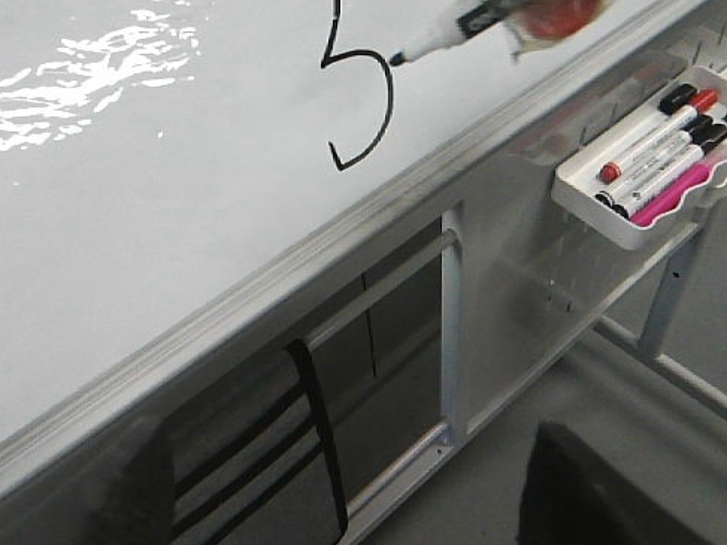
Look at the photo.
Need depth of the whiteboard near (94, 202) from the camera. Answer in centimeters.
30 centimeters
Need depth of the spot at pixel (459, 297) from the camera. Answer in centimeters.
55 centimeters
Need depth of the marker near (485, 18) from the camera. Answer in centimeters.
25 centimeters
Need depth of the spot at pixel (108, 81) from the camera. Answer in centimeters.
30 centimeters
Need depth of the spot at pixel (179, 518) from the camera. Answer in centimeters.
44 centimeters
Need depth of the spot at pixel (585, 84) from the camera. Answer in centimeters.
43 centimeters
